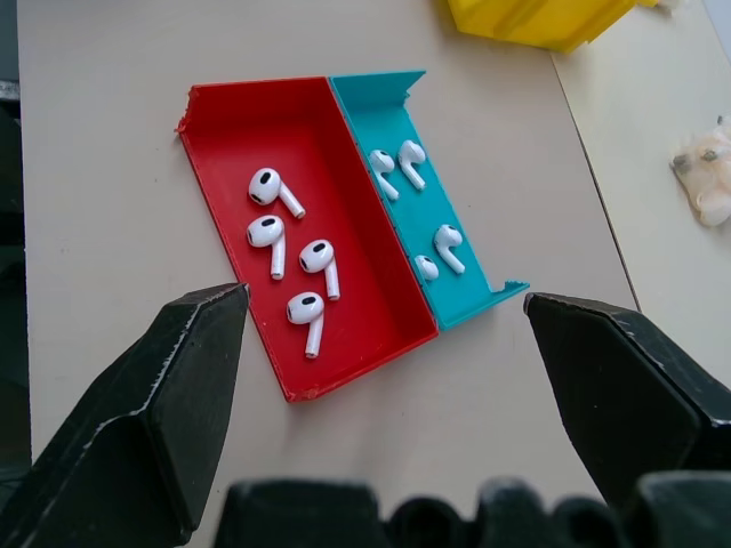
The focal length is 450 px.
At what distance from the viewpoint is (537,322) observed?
9.9 cm

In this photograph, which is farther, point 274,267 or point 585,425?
point 274,267

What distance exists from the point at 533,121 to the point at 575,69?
0.10 meters

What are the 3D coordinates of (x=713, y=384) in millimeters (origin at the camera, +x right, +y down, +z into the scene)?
(48, 15, 61)

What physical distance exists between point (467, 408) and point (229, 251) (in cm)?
14.7

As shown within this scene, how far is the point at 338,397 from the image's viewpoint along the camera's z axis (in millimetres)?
216

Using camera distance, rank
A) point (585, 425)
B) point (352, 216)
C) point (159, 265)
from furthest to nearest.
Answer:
point (352, 216) → point (159, 265) → point (585, 425)

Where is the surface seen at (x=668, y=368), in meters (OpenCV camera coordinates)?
(0.043, 0.014, 0.063)

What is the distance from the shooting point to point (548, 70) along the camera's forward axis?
38.7 centimetres

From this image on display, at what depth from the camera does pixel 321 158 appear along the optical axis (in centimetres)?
24.8

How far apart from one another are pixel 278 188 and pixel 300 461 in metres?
0.13

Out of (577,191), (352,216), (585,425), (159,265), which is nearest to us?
(585,425)

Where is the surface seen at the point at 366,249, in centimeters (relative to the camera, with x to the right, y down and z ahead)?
(0.3, -1.2, 24.1)

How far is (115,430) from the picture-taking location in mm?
56

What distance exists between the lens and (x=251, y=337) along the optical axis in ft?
0.68

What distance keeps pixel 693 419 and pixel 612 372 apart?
0.01 meters

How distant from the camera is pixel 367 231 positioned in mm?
237

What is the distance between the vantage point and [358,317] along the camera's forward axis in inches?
9.11

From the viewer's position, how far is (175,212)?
0.21m

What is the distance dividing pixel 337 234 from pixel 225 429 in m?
0.16

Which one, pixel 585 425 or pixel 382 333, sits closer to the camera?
pixel 585 425

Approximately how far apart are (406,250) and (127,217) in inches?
5.04
